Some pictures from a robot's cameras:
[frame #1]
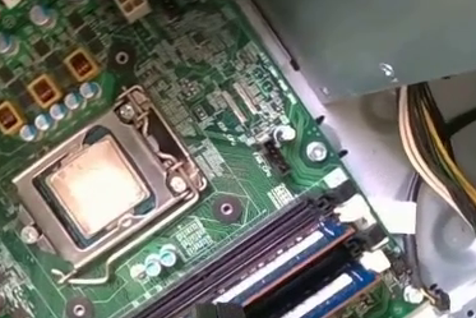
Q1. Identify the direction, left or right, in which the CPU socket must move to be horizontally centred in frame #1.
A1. right

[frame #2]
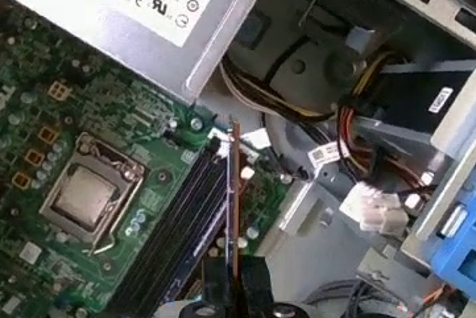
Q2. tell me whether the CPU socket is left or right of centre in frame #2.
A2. left

